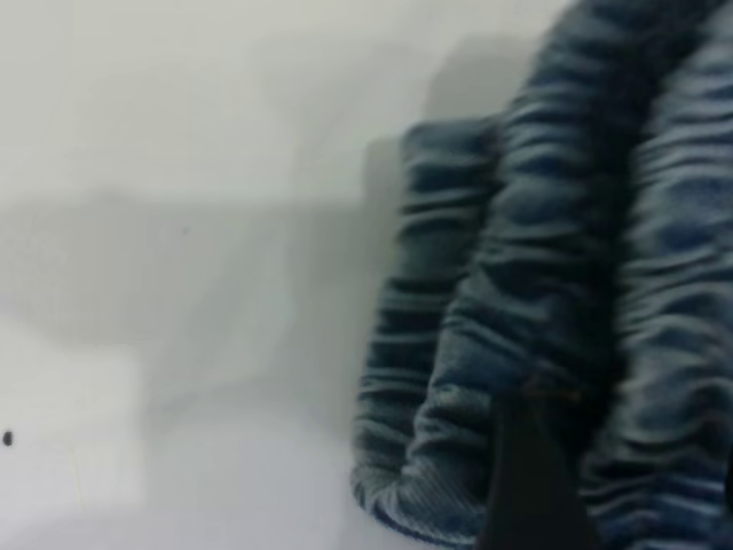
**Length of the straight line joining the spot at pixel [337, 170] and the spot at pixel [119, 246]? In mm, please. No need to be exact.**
around 46mm

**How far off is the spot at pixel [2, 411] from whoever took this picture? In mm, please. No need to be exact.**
around 126mm

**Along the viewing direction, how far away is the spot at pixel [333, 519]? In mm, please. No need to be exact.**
around 134mm

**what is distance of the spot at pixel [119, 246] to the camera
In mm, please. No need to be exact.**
around 136mm

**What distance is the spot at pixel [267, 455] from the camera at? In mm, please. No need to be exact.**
around 134mm

